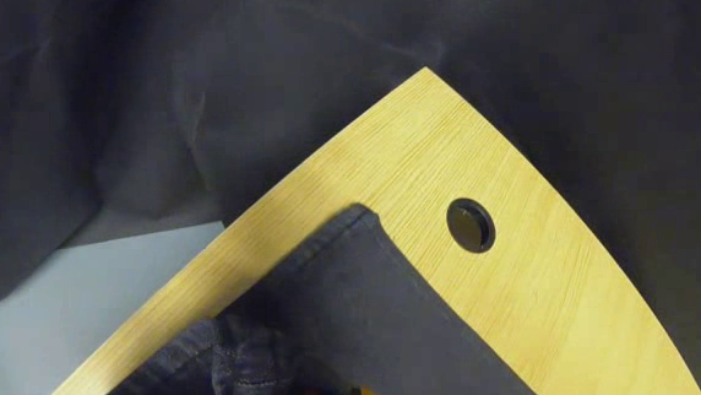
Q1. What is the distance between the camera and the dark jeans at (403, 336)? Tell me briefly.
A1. 27.6cm, roughly.

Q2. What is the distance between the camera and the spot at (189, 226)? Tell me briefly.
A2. 99.9cm, roughly.

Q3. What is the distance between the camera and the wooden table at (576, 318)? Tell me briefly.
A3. 36.9cm, roughly.

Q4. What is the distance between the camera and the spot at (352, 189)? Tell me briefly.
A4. 32.3cm, roughly.

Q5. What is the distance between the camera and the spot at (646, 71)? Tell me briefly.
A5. 27.7cm, roughly.

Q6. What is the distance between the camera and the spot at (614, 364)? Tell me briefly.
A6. 37.2cm, roughly.

